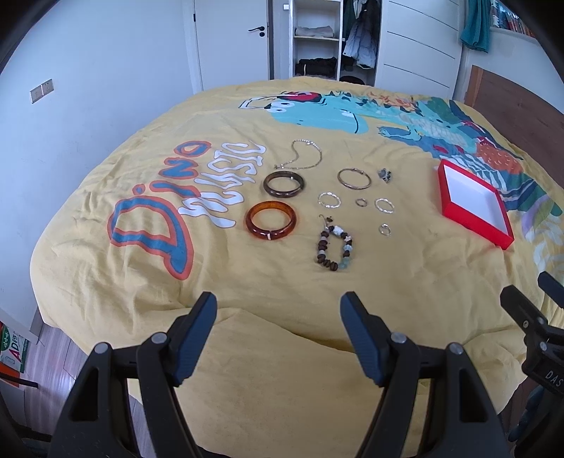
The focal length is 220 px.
Find the distance between pixel (180,334) and the camera. Roughly is fine.
approx. 3 inches
Tell me by how much pixel (310,75) is farther from the camera than pixel (379,197). Roughly is fine.
approx. 41 inches
Of pixel (163,99) and pixel (329,323), which sits deeper in the scene?
pixel (163,99)
From the camera's viewpoint, is pixel (349,278) closer in than pixel (155,321)? (yes/no)
no
